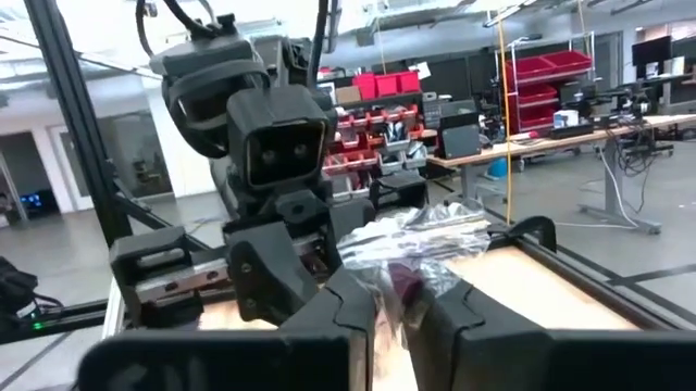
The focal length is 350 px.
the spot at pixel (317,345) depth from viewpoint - 0.03 m
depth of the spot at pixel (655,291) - 1.80 m
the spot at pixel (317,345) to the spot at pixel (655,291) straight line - 2.42 m
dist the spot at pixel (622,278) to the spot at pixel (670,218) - 1.08 m
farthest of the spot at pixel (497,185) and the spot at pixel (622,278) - the spot at pixel (497,185)
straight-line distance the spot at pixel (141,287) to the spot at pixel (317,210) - 0.10 m
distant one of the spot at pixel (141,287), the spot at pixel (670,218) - the spot at pixel (670,218)
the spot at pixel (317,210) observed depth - 0.21 m
